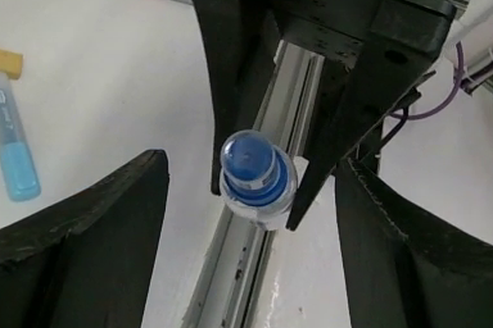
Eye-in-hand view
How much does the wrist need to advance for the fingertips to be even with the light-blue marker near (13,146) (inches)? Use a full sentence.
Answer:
In the pointing direction, the distance still to close between the jaws and the light-blue marker near (13,146) is 5.8 in.
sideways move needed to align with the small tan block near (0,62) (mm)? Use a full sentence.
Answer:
Lining my fingers up with the small tan block near (0,62) takes a sideways move of 232 mm to the left.
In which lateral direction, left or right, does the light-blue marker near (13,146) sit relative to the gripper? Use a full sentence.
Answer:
For alignment with the light-blue marker near (13,146), the direction of travel is left.
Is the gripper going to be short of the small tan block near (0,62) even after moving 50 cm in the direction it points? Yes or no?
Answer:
no
